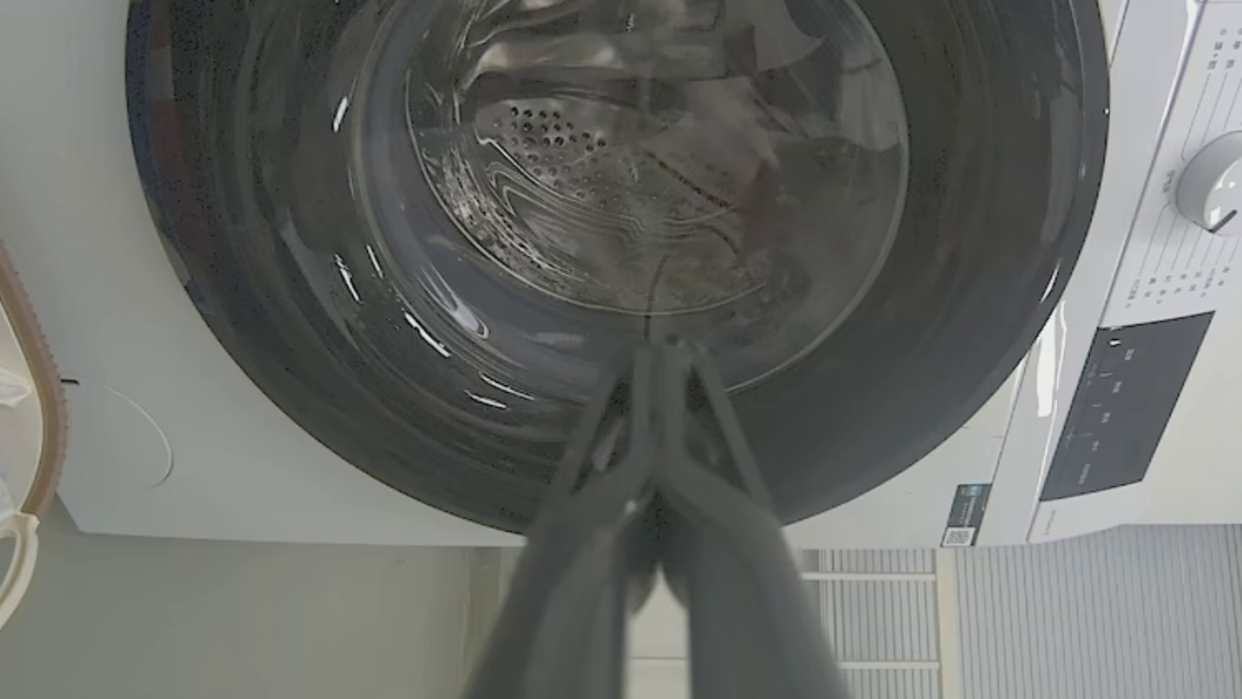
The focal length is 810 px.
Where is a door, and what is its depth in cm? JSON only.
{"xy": [235, 70], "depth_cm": 38.6}
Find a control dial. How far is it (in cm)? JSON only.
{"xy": [1227, 180], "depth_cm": 44.2}
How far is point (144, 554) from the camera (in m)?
0.73
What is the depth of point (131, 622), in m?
0.71
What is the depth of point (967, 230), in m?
0.43
